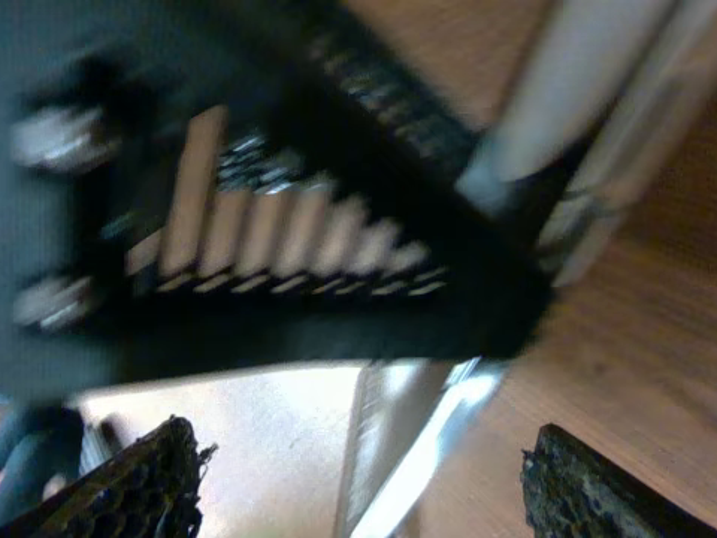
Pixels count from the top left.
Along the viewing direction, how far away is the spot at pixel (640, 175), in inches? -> Approx. 5.1 inches.
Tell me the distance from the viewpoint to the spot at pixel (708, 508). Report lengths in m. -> Approx. 0.120 meters.
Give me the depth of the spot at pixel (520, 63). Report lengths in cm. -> Approx. 15.6 centimeters.
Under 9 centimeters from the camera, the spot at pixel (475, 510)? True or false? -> False.
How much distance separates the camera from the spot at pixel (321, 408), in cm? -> Approx. 23.7 centimeters.
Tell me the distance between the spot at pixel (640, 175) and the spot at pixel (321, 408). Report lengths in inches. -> Approx. 6.7 inches.
